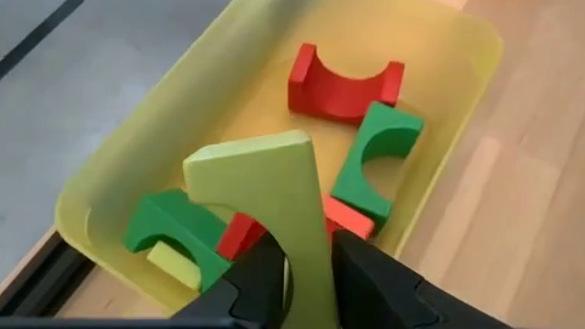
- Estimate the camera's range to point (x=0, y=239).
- 1029 mm
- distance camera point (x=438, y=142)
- 234 mm
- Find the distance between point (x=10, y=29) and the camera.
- 1380 mm
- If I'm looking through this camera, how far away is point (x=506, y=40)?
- 275 mm
